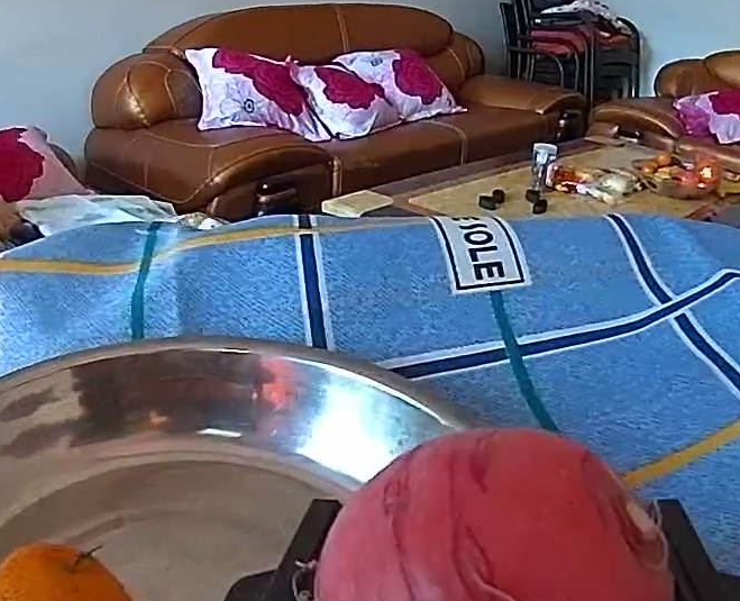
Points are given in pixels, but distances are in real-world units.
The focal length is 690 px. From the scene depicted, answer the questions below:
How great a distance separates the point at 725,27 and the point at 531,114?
148.3cm

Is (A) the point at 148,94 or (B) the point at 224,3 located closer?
(A) the point at 148,94

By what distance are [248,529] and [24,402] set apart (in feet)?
0.332

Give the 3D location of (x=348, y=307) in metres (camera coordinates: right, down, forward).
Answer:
(-0.009, 0.003, 0.292)

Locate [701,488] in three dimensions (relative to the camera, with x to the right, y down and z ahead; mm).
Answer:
(112, 64, 210)

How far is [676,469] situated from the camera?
220 mm

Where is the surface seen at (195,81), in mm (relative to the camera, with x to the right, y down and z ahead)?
(-647, -785, 2362)

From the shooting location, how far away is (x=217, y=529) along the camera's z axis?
0.228 metres

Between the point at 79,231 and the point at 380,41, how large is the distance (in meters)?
3.004

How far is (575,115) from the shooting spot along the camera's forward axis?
333.2 cm

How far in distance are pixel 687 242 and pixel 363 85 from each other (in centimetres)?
246.5

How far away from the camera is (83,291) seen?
297 millimetres

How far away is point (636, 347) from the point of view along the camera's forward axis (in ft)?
0.917

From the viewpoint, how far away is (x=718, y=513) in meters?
0.199

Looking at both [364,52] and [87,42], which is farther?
[364,52]

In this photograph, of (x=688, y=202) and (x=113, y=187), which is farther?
(x=113, y=187)

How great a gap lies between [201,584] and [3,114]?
2564 mm

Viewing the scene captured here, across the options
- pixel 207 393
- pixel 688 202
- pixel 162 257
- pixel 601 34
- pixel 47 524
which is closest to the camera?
pixel 47 524

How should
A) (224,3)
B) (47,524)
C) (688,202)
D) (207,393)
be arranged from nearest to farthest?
(47,524)
(207,393)
(688,202)
(224,3)

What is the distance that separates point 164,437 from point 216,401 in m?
0.025

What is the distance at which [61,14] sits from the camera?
7.509 ft

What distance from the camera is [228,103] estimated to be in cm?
227.7

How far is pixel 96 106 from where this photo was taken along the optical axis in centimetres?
245.5
